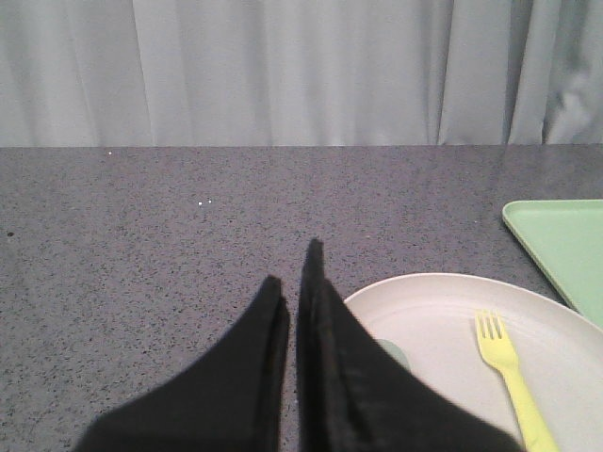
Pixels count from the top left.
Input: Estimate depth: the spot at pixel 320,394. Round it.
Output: 8 centimetres
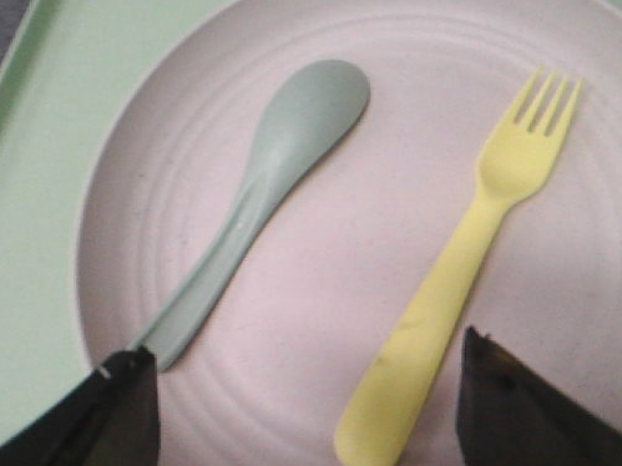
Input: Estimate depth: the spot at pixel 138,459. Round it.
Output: 10 centimetres
